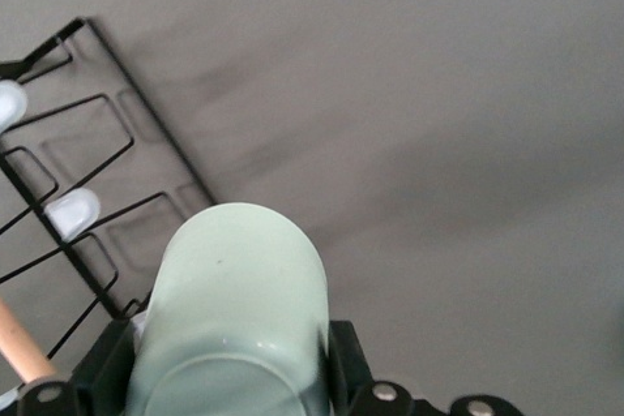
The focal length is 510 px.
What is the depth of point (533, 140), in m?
0.366
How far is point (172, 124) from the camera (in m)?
0.388
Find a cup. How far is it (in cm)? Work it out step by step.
Location: (230, 406)
Edges: (141, 344), (327, 344)
Size in the image = 327 − 141 = 186 px
Actual size ≈ 5.2 cm
Distance from the camera = focal length × actual size ÷ size in the image = 510 × 5.2 ÷ 186 = 14.3 cm
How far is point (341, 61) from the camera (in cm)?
36.5
